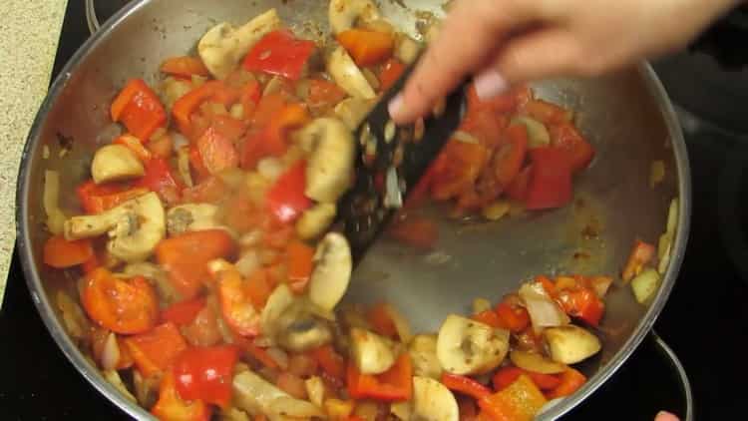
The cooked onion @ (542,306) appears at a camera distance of 0.562 meters.
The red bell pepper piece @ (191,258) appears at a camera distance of 0.556 meters.
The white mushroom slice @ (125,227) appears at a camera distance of 0.558 meters.
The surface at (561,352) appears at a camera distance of 0.542 meters.
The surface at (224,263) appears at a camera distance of 0.550 meters.
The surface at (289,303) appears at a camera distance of 0.533 meters.
